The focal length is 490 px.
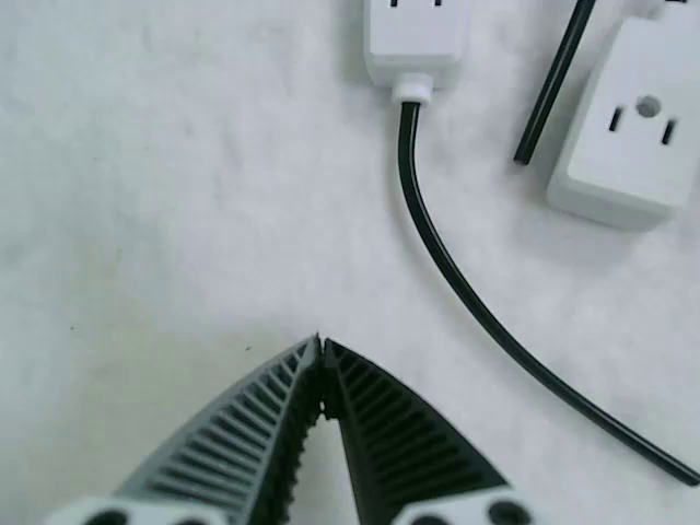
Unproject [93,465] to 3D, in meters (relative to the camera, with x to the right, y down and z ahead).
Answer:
(-0.077, 0.061, 0.150)

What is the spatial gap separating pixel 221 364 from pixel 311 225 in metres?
0.05

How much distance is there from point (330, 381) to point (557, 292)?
0.219 ft

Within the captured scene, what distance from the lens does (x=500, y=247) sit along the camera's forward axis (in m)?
0.14

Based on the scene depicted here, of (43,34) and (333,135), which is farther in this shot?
(43,34)

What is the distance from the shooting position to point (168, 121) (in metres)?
0.16

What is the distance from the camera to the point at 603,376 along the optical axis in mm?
130

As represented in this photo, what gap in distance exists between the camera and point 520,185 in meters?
0.14

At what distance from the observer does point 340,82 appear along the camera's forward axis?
0.16 metres

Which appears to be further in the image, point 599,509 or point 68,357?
point 68,357

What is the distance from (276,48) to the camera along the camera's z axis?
162 mm

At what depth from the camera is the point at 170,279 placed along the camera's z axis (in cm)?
15.5

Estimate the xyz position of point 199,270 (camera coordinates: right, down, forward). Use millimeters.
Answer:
(-47, 2, 154)

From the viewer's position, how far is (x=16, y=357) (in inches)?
6.29

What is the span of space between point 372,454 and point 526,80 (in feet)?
0.38

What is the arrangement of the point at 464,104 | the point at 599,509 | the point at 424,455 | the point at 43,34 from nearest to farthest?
the point at 424,455 < the point at 599,509 < the point at 464,104 < the point at 43,34

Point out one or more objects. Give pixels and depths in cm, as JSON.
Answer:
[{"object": "corded socket", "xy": [416, 33], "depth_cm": 13.5}]
